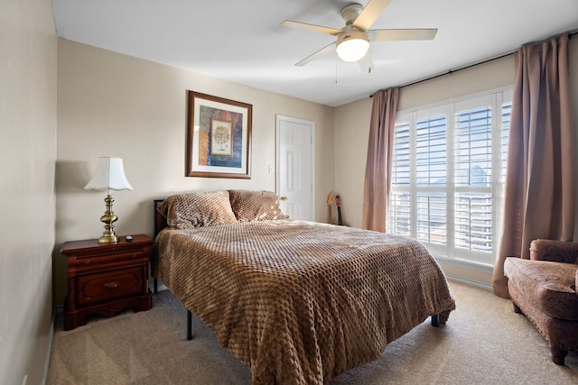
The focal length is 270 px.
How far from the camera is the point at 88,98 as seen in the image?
2.58 m

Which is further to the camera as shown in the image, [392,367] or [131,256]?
[131,256]

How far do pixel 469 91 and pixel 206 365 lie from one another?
3.67m

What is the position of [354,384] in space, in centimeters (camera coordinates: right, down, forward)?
(36, 107, 150)

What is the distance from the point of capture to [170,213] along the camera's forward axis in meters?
2.69

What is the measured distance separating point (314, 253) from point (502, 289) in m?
2.34

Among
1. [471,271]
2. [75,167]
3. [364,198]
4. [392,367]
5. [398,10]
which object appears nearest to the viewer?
[392,367]

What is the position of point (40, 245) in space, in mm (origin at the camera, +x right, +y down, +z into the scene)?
(-1402, 300, 1518)

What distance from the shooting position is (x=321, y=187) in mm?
4523

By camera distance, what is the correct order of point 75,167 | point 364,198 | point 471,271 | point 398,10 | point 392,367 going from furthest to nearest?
point 364,198, point 471,271, point 75,167, point 398,10, point 392,367

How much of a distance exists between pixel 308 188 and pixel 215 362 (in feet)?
9.78

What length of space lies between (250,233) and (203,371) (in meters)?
1.02

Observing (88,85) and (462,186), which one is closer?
(88,85)

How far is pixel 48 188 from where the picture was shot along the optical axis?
190 cm

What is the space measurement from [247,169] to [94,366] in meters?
2.50

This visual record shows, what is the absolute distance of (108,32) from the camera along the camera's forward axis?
2400mm

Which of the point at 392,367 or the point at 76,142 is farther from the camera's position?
the point at 76,142

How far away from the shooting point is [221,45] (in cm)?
263

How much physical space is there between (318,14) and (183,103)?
1.80 meters

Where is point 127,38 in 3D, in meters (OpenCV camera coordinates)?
(-1.49, -1.43, 2.49)

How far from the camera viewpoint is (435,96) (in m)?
3.36

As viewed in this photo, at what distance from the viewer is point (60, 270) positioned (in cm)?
243

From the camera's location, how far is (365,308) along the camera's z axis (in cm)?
146
